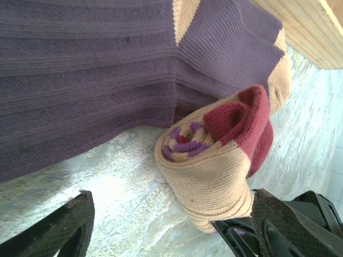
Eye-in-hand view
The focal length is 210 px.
I need to line up with the purple tan-toed sock @ (108,70). How far sideways?
a: left by 31 mm
b: right by 31 mm
Answer: a
How far away from the fingertips is the rolled tan sock @ (214,155)?
a: 30 mm
b: 73 mm
c: 19 mm
d: 46 mm
Answer: a
In the direction the gripper is pointing, how far off is the purple tan-toed sock @ (108,70)?
a: 288 mm
b: 65 mm
c: 137 mm
d: 31 mm
Answer: d
